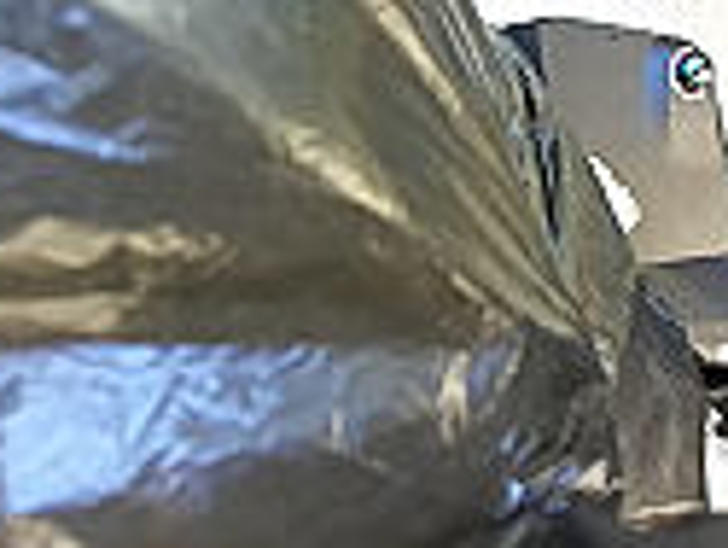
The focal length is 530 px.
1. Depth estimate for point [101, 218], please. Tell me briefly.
Estimated at 11.2 centimeters.
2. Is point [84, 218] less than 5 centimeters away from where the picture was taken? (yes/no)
no
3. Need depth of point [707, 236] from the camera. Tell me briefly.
54.1 centimeters or so.
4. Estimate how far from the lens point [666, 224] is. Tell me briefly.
Roughly 53.0 centimeters from the viewpoint.
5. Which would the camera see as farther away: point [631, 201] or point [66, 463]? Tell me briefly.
Point [631, 201] is farther.
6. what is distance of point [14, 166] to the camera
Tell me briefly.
Roughly 10.8 centimeters.
